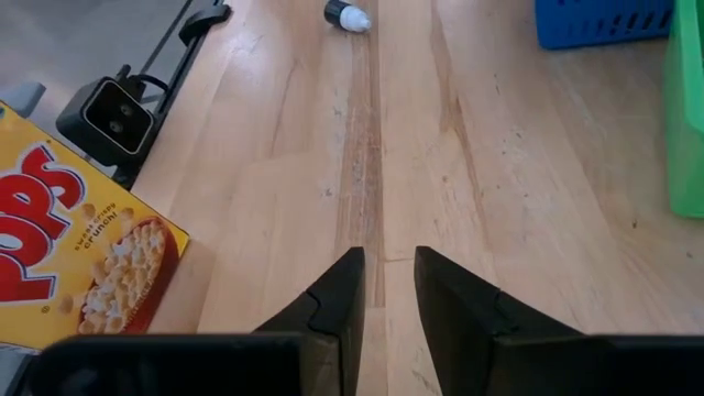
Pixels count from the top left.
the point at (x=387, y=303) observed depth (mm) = 153
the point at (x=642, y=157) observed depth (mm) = 156
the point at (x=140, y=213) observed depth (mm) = 176
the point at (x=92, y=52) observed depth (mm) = 2738
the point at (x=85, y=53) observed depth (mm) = 2780
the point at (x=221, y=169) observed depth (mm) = 237
